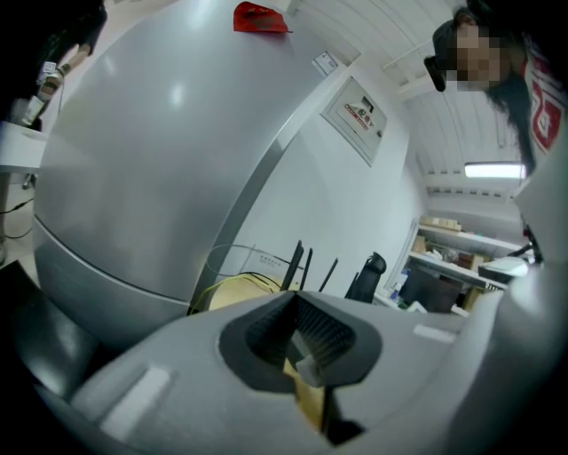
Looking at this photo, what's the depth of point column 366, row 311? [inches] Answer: 2.6 inches.
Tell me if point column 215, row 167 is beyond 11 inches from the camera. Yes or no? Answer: No.
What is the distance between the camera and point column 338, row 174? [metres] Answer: 0.665 metres.
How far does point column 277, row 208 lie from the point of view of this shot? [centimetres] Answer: 59.1 centimetres.
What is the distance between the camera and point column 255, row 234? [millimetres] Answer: 578 millimetres.
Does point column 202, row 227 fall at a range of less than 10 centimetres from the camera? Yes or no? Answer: No.
